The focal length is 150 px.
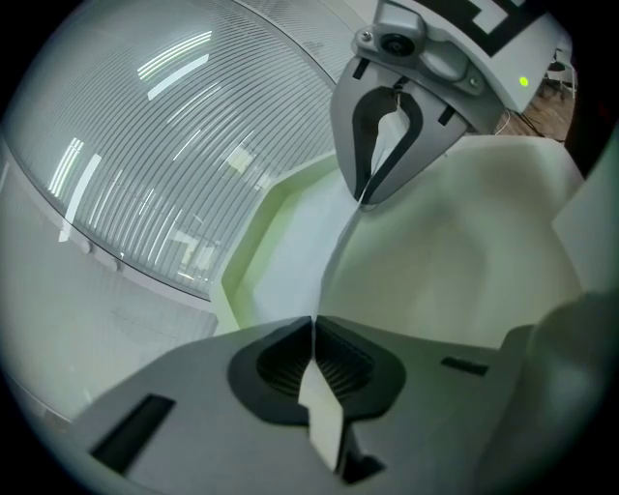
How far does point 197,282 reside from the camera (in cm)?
31.7

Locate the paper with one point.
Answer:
(435, 262)

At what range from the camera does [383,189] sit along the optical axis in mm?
107

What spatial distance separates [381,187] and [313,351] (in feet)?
0.465

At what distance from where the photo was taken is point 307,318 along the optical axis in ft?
0.348

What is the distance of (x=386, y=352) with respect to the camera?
0.055 m

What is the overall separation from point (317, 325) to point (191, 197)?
38.3cm

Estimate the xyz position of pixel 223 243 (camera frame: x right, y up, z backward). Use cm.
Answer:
(-23.1, 1.1, -34.9)

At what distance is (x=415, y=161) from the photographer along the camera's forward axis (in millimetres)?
82

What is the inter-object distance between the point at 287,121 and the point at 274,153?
12.5cm

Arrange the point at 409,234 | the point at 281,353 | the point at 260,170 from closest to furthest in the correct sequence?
1. the point at 281,353
2. the point at 409,234
3. the point at 260,170

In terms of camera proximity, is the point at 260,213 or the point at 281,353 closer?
the point at 281,353

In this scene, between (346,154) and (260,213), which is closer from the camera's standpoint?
(346,154)

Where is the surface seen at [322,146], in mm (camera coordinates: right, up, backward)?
(39, 366, -463)

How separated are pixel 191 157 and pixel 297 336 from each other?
42.6 cm

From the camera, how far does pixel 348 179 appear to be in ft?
0.382

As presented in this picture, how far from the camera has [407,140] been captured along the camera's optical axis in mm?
76

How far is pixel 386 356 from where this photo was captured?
5.2 centimetres
